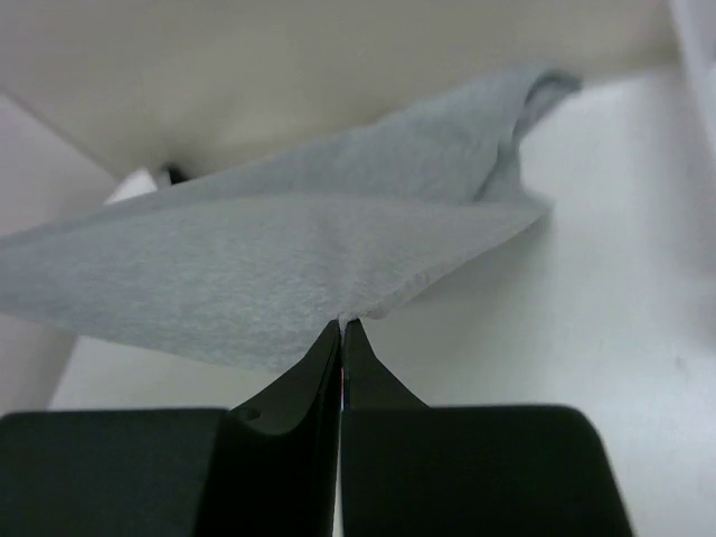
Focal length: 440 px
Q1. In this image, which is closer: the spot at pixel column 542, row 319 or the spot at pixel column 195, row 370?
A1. The spot at pixel column 542, row 319.

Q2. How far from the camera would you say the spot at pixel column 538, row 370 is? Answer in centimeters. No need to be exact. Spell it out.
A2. Forty-three centimetres.

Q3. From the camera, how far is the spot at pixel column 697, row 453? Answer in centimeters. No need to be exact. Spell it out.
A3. Thirty-five centimetres.

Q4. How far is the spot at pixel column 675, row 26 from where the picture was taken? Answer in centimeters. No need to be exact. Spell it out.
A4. Forty-eight centimetres.

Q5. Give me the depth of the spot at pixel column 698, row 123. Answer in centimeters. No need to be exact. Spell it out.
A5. Forty-seven centimetres.

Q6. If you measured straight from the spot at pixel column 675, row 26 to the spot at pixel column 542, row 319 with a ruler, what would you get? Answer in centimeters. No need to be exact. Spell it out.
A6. Thirty-five centimetres.

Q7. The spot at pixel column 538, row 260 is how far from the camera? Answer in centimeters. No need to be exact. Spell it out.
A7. Forty-eight centimetres.

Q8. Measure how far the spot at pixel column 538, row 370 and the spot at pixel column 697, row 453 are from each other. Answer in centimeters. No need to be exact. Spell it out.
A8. Thirteen centimetres.

